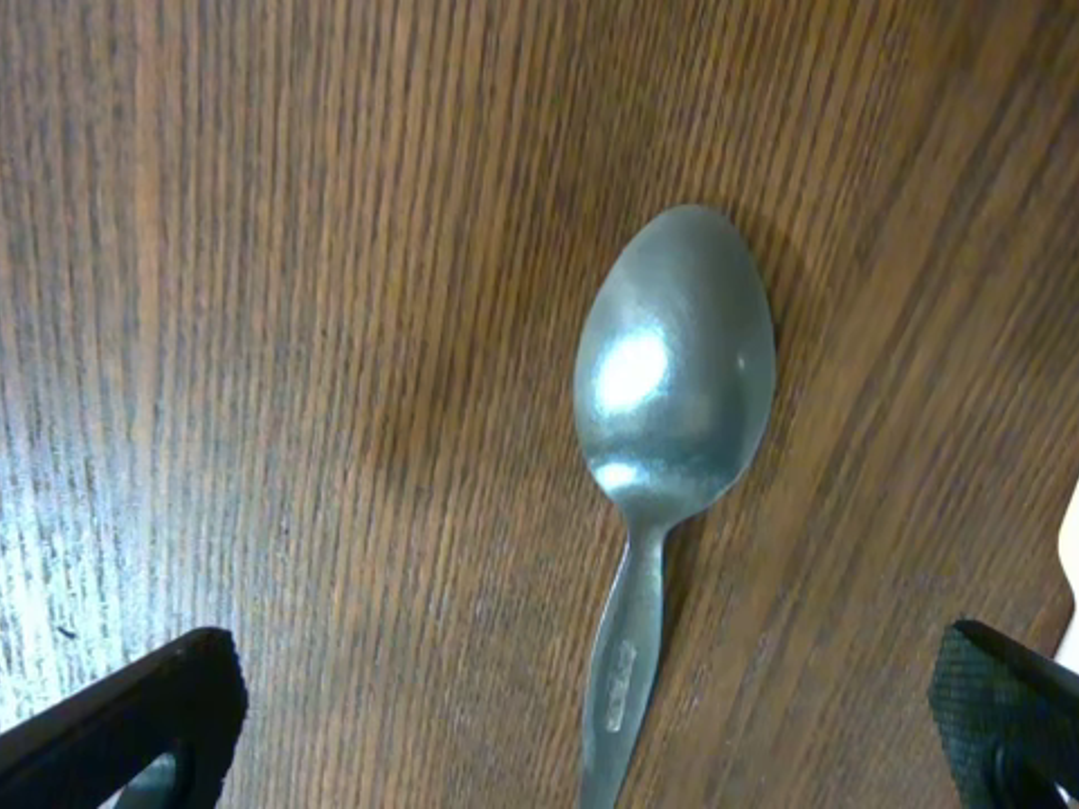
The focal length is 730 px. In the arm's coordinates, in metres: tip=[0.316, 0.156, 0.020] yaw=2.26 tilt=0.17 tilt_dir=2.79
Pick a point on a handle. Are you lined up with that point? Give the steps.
Handle: at (628, 637)
Spot straight below the gripper: (562, 538)
Offset right in the image ≈ 0.010 m
Offset up in the image ≈ -0.015 m
Image right, in the arm's axes = (cos(yaw), sin(yaw)) = (cos(2.26), sin(2.26)) = (-0.636, 0.772)
Image up, in the arm's axes = (-sin(yaw), cos(yaw)) = (-0.772, -0.636)
Move = offset right × image right + offset up × image up = 0.010 × (-0.636, 0.772) + (-0.015) × (-0.772, -0.636) = (0.005, 0.017) m
New position = tip + move = (0.316, 0.156) + (0.005, 0.017) = (0.321, 0.173) m
Length of the move = √(0.005² + 0.017²) = 0.018 m
Lined up (within 0.02 m)? 0.018 < 0.02, so yes
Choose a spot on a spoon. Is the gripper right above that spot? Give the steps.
Spoon: at (677, 347)
Spot straight below the gripper: (562, 538)
Offset right in the image ≈ 0.014 m
Offset up in the image ≈ 0.038 m
Image right, in the arm's axes = (cos(yaw), sin(yaw)) = (cos(2.26), sin(2.26)) = (-0.636, 0.772)
Image up, in the arm's axes = (-sin(yaw), cos(yaw)) = (-0.772, -0.636)
Move = offset right × image right + offset up × image up = 0.014 × (-0.636, 0.772) + 0.038 × (-0.772, -0.636) = (-0.038, -0.013) m
New position = tip + move = (0.316, 0.156) + (-0.038, -0.013) = (0.278, 0.143) m
Length of the move = √((-0.038)² + (-0.013)²) = 0.040 m
Lined up (within 0.02 m)? 0.040 ≥ 0.02, so no
